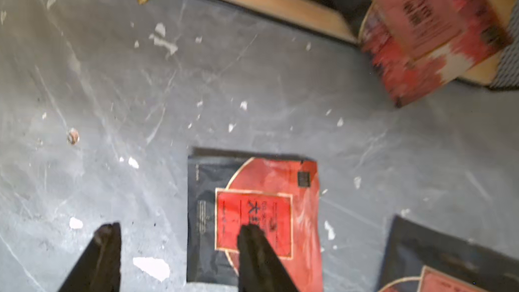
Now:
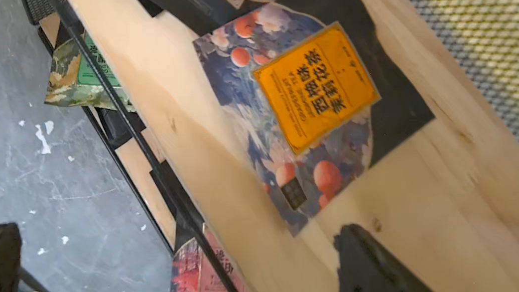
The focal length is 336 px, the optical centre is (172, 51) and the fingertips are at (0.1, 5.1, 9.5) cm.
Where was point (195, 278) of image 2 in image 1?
[396, 46]
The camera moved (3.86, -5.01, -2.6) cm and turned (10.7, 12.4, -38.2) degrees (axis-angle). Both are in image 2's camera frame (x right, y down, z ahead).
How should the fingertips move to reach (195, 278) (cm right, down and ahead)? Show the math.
Same point in image 1: (396, 46)
Lens distortion: small, but non-square pixels can throw off triangulation
Estimated depth ≈ 24.8 cm
Right of the camera ≈ 1.7 cm
Down from the camera ≈ 15.6 cm
Offset = (right, down, depth) - fingertips = (1.7, 15.6, 24.8) - (0.1, 5.1, 9.5) = (1.6, 10.5, 15.3) cm
Between the fingers? no
